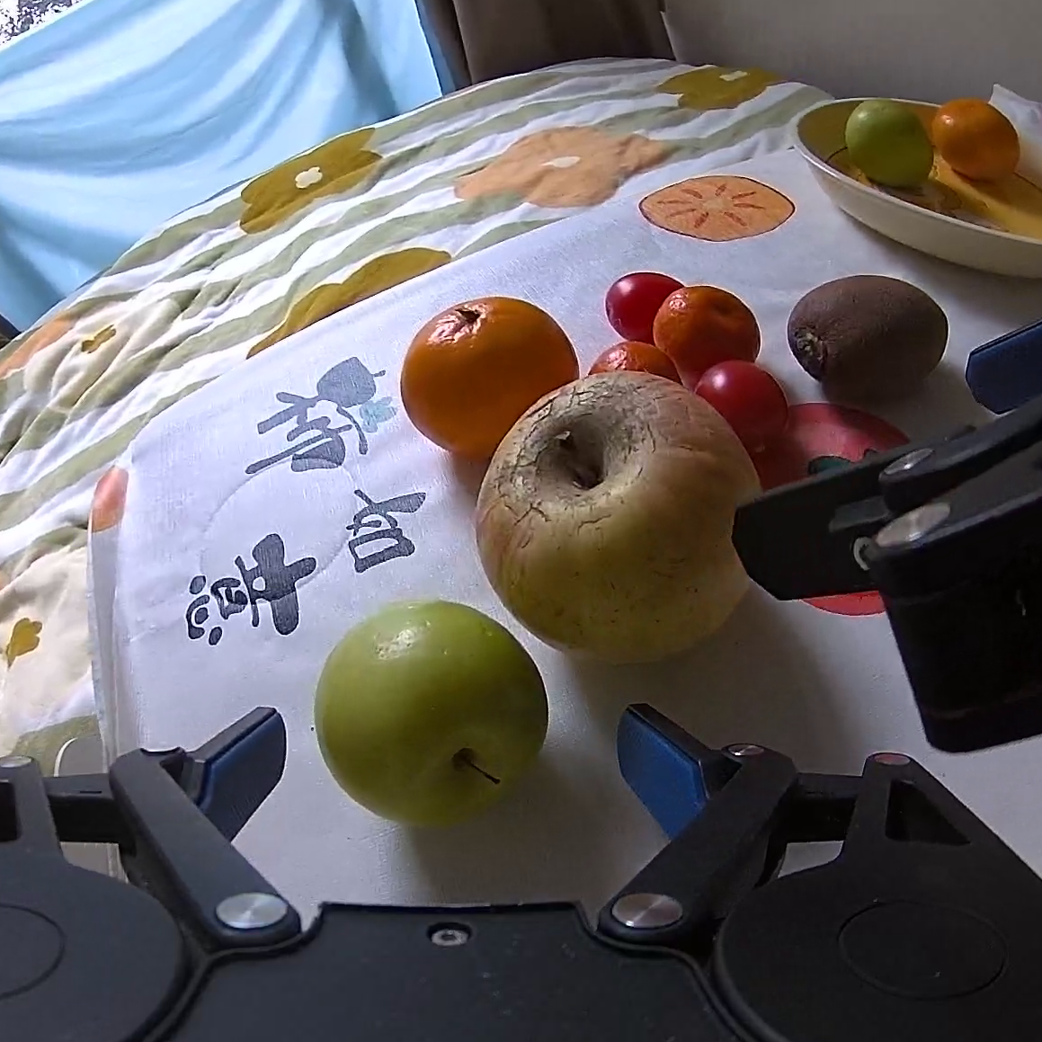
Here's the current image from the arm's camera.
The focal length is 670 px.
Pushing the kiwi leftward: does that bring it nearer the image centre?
Yes.
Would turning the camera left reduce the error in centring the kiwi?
No.
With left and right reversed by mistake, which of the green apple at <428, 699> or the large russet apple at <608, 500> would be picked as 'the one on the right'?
The green apple.
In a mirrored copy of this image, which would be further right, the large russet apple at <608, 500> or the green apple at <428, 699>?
The green apple.
